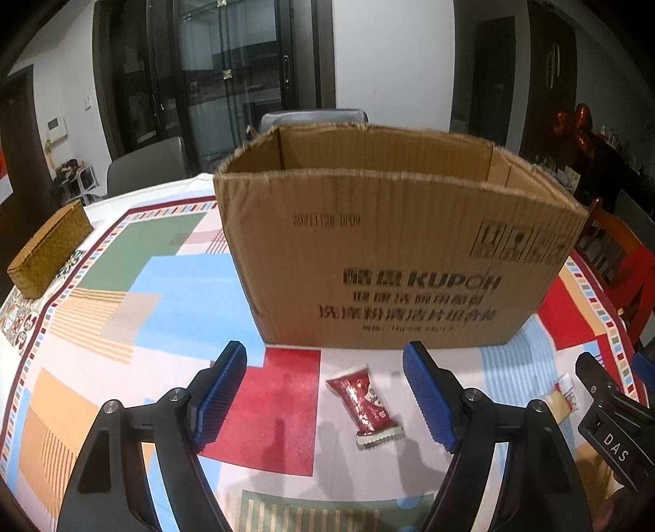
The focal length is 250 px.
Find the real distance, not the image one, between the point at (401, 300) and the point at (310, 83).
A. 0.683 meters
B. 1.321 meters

B

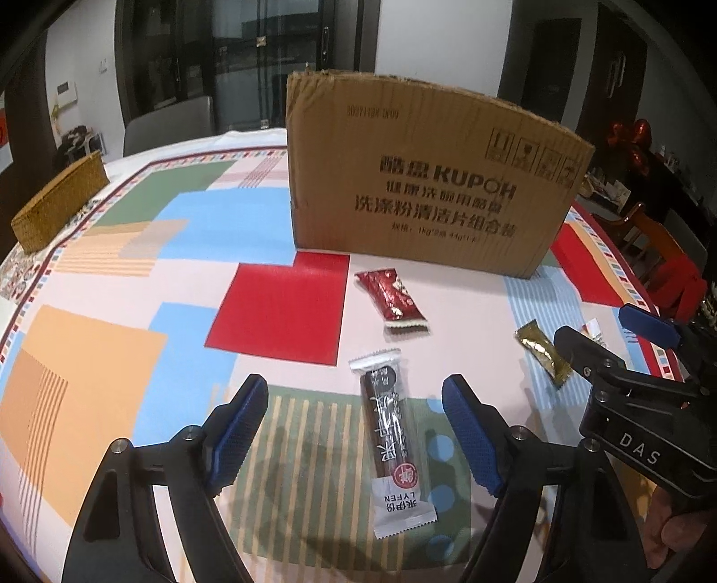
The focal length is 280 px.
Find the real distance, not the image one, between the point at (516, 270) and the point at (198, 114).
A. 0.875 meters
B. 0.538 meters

A

